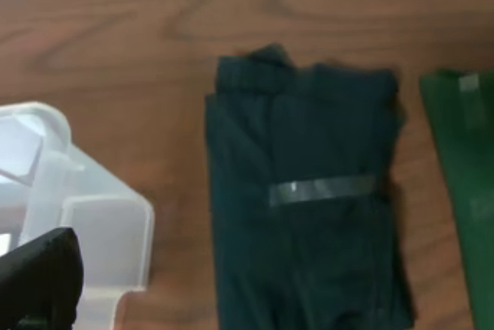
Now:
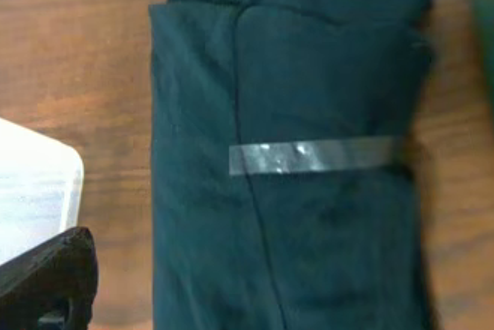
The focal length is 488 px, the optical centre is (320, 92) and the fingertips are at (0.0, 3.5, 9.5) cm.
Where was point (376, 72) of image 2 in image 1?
[362, 134]
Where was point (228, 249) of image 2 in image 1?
[270, 254]
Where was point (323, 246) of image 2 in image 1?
[335, 246]
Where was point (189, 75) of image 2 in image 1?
[237, 143]
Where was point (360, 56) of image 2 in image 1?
[351, 124]
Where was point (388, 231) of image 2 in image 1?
[376, 235]
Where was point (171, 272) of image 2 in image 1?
[230, 273]
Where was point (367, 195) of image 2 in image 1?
[362, 213]
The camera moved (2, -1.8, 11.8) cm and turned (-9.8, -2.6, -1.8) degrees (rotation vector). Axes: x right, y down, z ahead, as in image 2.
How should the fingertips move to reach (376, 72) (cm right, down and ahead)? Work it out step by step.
Match in image 1: (362, 134)
Lens distortion: small
Without the rotation = (362, 134) rotated by (9.8, 2.6, 1.8) degrees = (384, 52)
Disparity in y = 52 - 72 = -20 px
Pixels from centre = 52 - 92 = -40 px
Depth = (focal length * move down - pixels from centre * move ahead) / disparity = (488 * (-1.8) - (-40) * 11.8) / (-20) = (-878.4 - (-472)) / (-20) = -406.4 / (-20) = 20.3 cm
Right of the camera = (x - centre x) * depth / focal length = (376 - 320) * 20.3 / 488 = 2.3 cm
Down from the camera = (y - centre y) * depth / focal length = (72 - 92) * 20.3 / 488 = -0.8 cm
From the fingertips = (right, down, depth) - fingertips = (2.3, -0.8, 20.3) - (0.0, 3.5, 9.5) = (2.3, -4.3, 10.8) cm
If I closed now, would that point be between the fingertips? no
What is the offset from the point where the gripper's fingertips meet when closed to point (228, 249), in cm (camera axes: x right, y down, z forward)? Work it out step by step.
Match in image 1: (270, 254)
Lens distortion: small
Without the rotation = (270, 254) rotated by (9.8, 2.6, 1.8) degrees = (290, 164)
Disparity in y = 164 - 249 = -85 px
Pixels from centre = 164 - 92 = 72 px
Depth = (focal length * move down - pixels from centre * move ahead) / disparity = (488 * (-1.8) - 72 * 11.8) / (-85) = (-878.4 - 849.6) / (-85) = -1728 / (-85) = 20.3 cm
Right of the camera = (x - centre x) * depth / focal length = (228 - 320) * 20.3 / 488 = -3.8 cm
Down from the camera = (y - centre y) * depth / focal length = (249 - 92) * 20.3 / 488 = 6.5 cm
From the fingertips = (right, down, depth) - fingertips = (-3.8, 6.5, 20.3) - (0.0, 3.5, 9.5) = (-3.8, 3.0, 10.8) cm
If I closed now, would that point be between the fingertips? no
